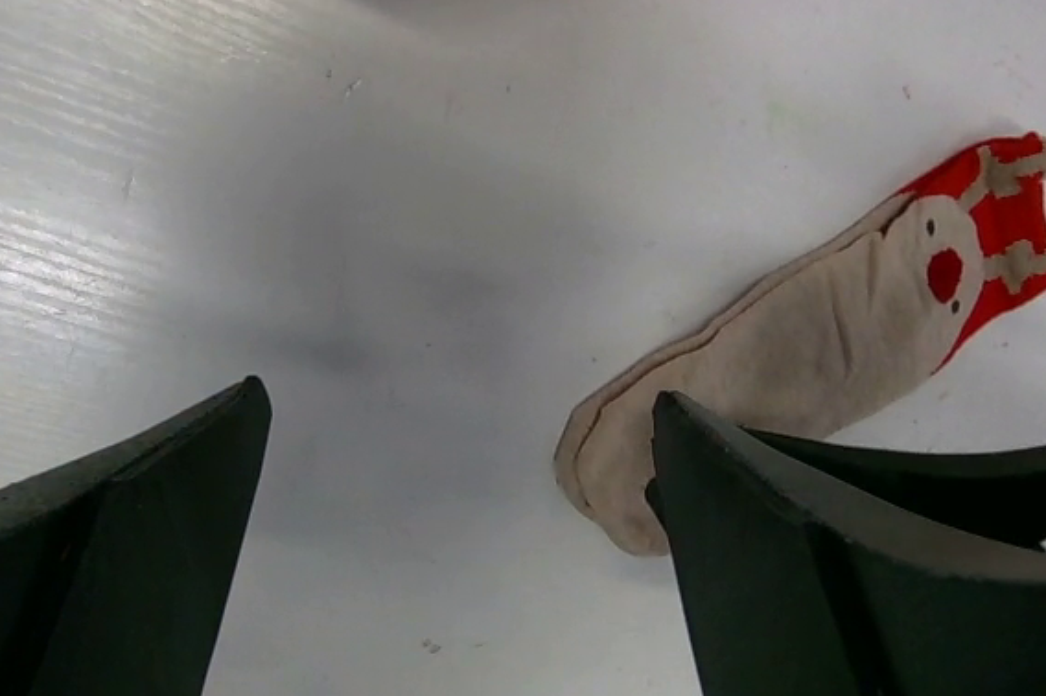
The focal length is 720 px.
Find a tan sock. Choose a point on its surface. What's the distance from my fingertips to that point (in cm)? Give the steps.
Where the fingertips would meet: pixel (458, 403), depth ≈ 14.9 cm
Tan sock: pixel (803, 359), depth ≈ 30.3 cm
Forward = object depth - fingertip depth = 30.3 - 14.9 = 15.4 cm
Right of the fingertips ≈ 14.0 cm
Down from the fingertips ≈ 0.0 cm
Straight-line distance = sqrt(forward^2 + right^2 + down^2) = sqrt(15.4^2 + 14.0^2 + 0.0^2) = 20.8 cm
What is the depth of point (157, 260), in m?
0.214
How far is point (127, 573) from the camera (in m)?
0.094
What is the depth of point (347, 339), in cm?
24.0
